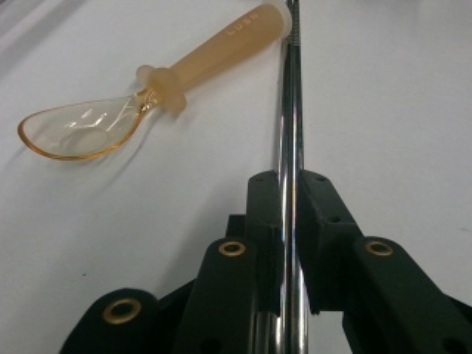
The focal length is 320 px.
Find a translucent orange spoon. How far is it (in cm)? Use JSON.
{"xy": [75, 132], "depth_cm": 12.6}
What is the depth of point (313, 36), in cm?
17.6
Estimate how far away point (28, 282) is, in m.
0.102
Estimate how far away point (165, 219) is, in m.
0.118
